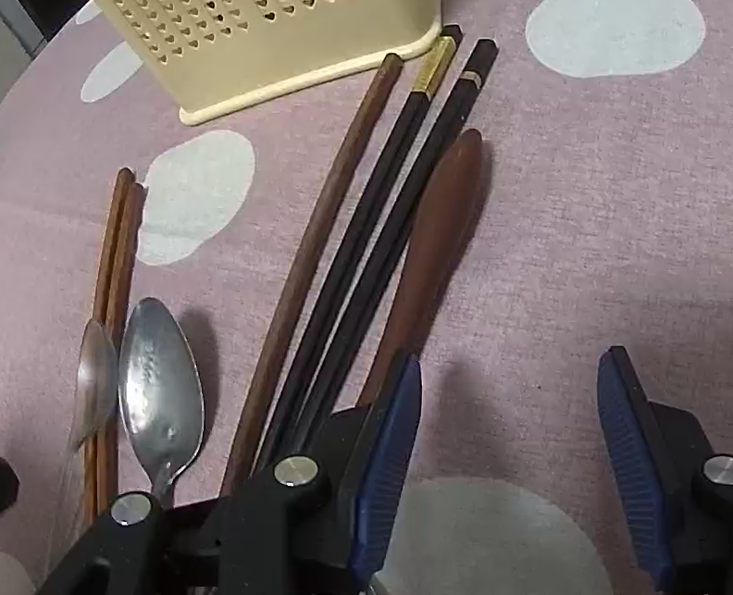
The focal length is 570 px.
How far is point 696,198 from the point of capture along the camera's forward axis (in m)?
0.139

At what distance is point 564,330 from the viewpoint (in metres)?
0.140

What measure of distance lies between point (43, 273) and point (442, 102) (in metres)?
0.213

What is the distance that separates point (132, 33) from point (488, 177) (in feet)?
0.545

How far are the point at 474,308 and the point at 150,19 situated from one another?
0.179 meters

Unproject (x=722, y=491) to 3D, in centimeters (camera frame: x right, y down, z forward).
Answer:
(4.7, 2.9, 6.4)

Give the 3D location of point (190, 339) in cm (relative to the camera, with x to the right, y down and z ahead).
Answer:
(-6.2, 1.6, 19.2)

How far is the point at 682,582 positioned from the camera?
5.9 cm

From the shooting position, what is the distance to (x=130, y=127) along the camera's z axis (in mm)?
288

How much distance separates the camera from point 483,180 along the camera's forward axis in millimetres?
172

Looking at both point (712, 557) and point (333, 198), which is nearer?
point (712, 557)

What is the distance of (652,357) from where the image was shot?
12.6cm

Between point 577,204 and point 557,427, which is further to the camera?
point 577,204

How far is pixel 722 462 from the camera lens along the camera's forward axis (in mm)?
69

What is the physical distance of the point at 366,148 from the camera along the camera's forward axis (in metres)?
0.201

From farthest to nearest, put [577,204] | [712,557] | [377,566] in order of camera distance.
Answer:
[577,204] → [377,566] → [712,557]

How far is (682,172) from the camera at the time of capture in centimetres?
14.5

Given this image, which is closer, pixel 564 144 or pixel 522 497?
pixel 522 497

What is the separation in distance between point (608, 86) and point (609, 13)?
0.150ft

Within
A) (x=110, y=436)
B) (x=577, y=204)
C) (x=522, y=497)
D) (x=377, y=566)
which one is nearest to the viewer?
(x=377, y=566)

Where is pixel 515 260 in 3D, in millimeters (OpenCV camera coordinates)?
(42, -10, 155)

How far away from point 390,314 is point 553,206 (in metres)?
0.057
